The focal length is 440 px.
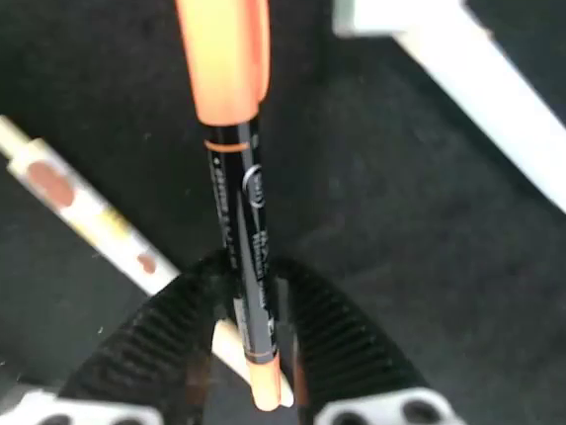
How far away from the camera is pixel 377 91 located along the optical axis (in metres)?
0.10

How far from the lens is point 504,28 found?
0.09 m

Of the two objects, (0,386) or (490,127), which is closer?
(490,127)

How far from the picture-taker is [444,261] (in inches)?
5.08

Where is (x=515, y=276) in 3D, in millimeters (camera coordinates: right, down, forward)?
(68, 19, 130)

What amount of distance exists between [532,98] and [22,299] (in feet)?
0.57

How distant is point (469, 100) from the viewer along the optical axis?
3.99 inches

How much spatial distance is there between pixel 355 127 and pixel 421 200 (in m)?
0.03

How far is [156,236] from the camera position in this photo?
0.451ft

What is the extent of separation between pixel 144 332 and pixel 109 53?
64mm

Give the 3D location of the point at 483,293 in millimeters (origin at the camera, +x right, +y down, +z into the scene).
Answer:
(61, 24, 135)

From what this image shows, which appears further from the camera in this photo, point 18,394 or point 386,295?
point 18,394

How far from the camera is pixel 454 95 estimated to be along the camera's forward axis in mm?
101

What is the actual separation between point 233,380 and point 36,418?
0.362ft

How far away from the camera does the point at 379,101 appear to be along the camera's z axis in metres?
0.10

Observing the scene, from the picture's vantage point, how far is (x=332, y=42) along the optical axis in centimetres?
9.7

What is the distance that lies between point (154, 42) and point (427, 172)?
7.2 centimetres

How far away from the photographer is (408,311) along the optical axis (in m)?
0.14

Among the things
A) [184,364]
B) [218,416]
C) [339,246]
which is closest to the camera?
[184,364]

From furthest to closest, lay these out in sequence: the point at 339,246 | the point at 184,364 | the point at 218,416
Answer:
the point at 218,416 → the point at 339,246 → the point at 184,364

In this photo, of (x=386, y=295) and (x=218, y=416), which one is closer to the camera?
(x=386, y=295)

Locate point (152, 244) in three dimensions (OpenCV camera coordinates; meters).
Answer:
(-0.041, 0.010, 0.141)
